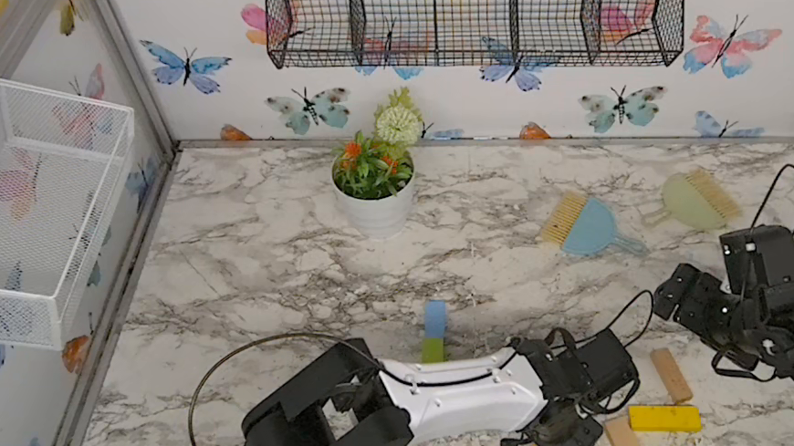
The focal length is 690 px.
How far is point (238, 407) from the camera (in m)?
0.926
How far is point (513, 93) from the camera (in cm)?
118.4
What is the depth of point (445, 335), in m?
0.988
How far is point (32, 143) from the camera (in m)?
0.817
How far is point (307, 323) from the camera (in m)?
1.006
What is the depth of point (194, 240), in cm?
110.0
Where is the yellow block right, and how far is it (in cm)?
(642, 416), 90.8 cm
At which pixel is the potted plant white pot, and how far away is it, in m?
(373, 175), 0.976 m
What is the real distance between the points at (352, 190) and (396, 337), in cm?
22.2
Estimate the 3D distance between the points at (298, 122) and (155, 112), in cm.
24.3
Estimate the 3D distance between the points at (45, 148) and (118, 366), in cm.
33.0
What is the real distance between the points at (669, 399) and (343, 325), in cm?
46.7
